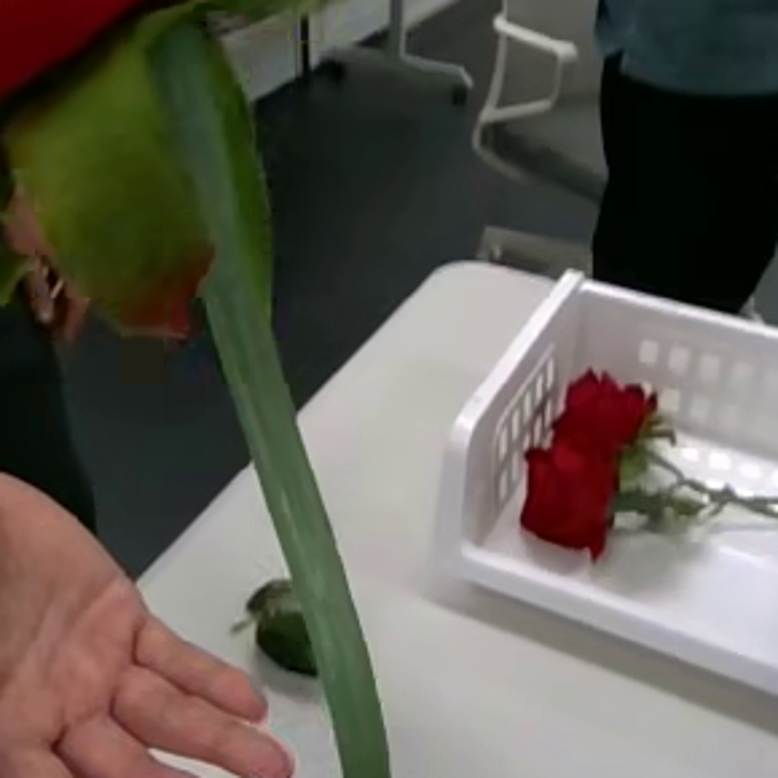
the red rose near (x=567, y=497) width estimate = 5.9 cm
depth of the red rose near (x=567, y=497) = 72.5 cm
